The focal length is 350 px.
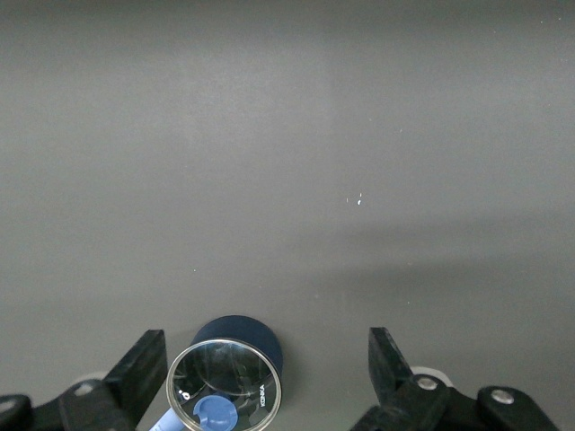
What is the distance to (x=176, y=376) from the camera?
52.4 cm

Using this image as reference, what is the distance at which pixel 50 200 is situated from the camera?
0.557m

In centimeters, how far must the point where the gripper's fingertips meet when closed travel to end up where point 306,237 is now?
38.7

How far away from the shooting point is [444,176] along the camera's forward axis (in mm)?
517

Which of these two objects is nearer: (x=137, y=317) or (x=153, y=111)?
(x=153, y=111)

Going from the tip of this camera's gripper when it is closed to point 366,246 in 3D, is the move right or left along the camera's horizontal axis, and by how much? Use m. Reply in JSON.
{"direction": "right", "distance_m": 0.129}

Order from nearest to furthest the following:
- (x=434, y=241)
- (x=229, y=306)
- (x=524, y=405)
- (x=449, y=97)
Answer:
1. (x=524, y=405)
2. (x=449, y=97)
3. (x=434, y=241)
4. (x=229, y=306)

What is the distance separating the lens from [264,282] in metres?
0.566

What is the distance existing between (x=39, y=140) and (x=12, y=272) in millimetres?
234

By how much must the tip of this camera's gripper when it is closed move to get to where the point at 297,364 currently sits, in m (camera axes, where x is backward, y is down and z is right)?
(-0.429, 0.185, 0.023)

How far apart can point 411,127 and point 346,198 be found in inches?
5.50

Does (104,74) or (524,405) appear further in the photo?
(104,74)

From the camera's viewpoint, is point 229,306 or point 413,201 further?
point 229,306

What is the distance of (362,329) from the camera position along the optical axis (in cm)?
57.4

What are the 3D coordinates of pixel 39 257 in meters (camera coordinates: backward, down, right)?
(-0.578, 0.064, -0.421)

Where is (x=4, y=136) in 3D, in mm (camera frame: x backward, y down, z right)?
(-540, -129, -447)

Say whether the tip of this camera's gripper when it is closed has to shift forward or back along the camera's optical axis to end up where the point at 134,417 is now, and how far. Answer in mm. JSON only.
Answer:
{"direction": "back", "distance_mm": 46}

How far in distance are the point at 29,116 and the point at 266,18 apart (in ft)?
1.286

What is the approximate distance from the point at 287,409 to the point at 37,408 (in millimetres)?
583

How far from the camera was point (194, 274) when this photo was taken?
1.869ft

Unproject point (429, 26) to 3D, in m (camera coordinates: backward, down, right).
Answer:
(-0.477, -0.267, 0.193)

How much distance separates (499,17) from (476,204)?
0.846ft

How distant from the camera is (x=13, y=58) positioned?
1.694 ft

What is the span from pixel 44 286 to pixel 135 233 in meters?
0.195

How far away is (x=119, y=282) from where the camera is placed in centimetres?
58.0

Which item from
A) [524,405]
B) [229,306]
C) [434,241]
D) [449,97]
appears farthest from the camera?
[229,306]

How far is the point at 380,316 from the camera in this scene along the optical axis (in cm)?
56.8
